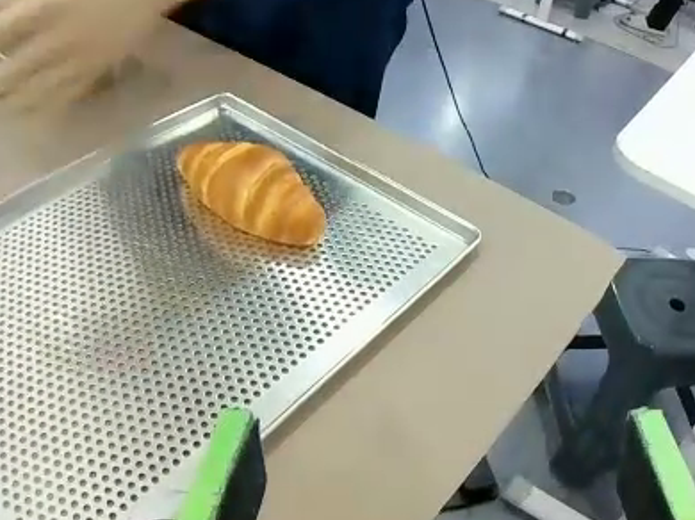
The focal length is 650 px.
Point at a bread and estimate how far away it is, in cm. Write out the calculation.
Location: (246, 180)
Opposite edges: (235, 227), (273, 150)
Apparent span = √((273 - 235)² + (227 - 150)²) = 86 px
Physical span ≈ 6.4 cm
Depth = focal length · physical span / apparent span = 650 · 6.4 / 86 = 48.4 cm
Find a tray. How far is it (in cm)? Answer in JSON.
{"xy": [59, 349], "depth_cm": 36.1}
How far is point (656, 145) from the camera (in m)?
0.691
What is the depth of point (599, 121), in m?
2.602
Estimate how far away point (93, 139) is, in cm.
53.2
